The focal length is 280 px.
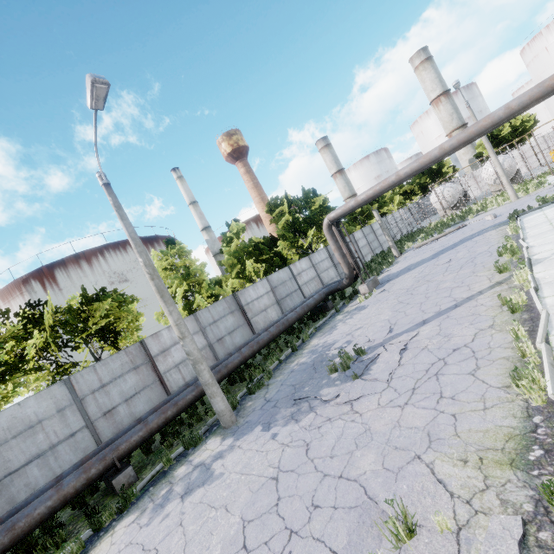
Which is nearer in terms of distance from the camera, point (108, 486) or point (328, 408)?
point (328, 408)

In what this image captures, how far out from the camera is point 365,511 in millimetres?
3869

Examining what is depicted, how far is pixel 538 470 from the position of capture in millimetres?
3367

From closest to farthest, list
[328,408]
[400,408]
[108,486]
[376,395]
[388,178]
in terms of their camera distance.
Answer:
[400,408] < [376,395] < [328,408] < [108,486] < [388,178]

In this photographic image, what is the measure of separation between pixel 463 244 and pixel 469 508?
16.8 metres

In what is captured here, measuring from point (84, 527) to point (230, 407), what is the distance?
180 inches

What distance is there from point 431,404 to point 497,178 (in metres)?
37.1

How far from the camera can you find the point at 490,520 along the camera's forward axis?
3.13 m

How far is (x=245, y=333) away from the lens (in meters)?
16.2

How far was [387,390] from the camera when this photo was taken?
6426 millimetres

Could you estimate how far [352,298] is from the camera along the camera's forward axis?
1764 centimetres

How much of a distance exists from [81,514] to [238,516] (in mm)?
6276

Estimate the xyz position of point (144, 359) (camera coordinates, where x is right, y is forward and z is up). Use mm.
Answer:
(-5782, 12133, -3621)

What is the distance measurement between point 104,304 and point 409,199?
52.9 metres

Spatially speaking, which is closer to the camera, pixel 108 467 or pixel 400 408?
pixel 400 408

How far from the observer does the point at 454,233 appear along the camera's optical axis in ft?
72.4

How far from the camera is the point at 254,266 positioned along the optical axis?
24.1 meters

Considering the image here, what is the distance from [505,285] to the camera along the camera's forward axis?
28.4 feet

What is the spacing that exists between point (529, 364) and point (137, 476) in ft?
33.4

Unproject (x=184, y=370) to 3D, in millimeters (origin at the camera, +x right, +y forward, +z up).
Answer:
(-4407, 13242, -4449)

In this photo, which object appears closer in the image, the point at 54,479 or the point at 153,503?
the point at 153,503

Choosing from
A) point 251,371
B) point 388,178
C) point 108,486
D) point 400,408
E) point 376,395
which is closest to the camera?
point 400,408

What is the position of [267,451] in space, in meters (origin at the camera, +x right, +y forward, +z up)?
(-0.23, 6.48, -4.08)
